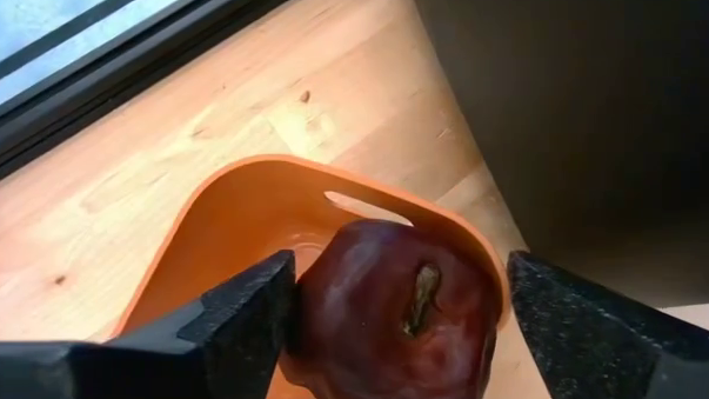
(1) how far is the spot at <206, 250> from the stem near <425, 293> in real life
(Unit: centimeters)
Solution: ~8.3 centimeters
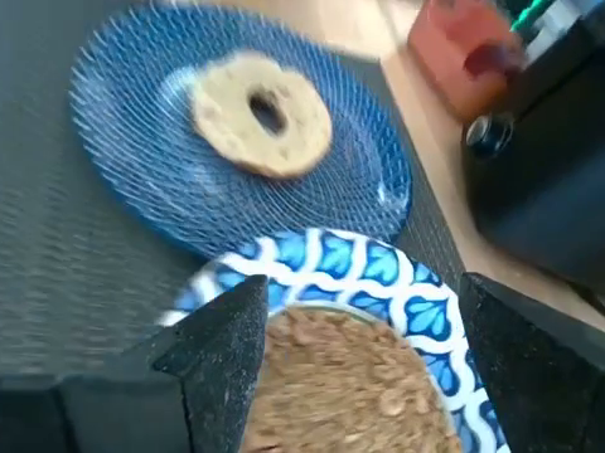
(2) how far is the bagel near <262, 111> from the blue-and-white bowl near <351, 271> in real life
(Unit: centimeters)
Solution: ~12.1 centimeters
